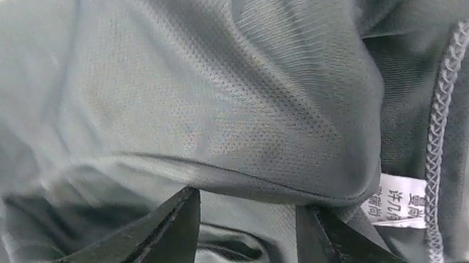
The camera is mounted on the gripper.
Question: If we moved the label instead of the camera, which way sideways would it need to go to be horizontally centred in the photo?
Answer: left

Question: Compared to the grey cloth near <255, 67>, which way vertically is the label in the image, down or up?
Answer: down

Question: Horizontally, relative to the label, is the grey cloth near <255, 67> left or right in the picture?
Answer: left

